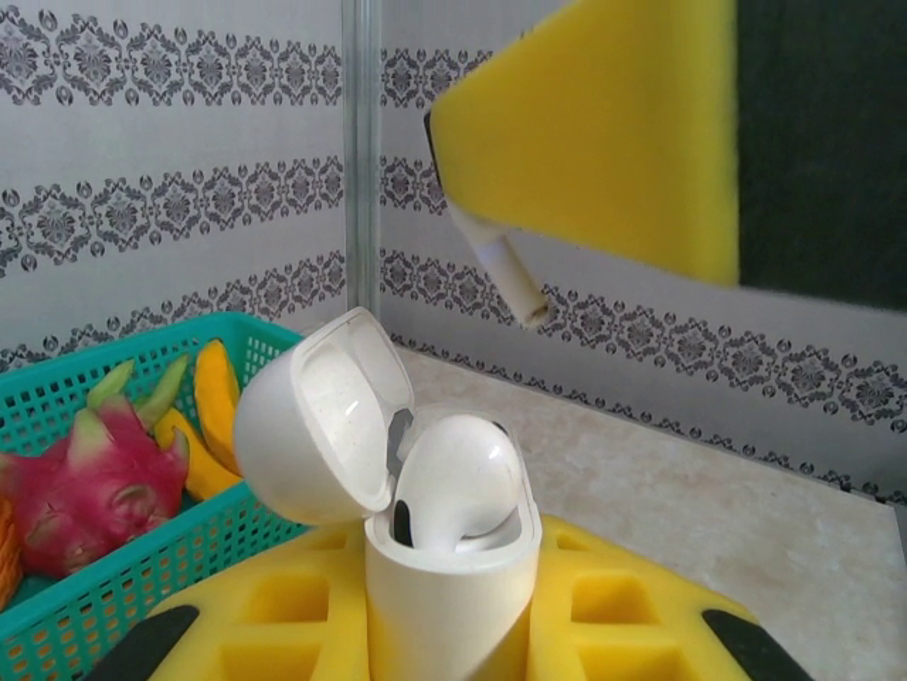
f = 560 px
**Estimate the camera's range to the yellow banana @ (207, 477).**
44.1cm

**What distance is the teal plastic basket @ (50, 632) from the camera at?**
27.8cm

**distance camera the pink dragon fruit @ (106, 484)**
35.0cm

